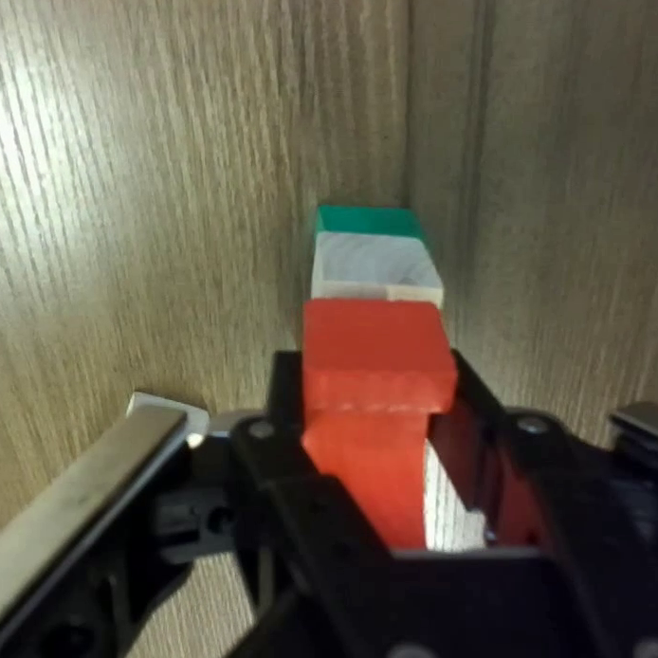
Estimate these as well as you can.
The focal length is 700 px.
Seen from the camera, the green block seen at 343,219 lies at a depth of 209 millimetres.
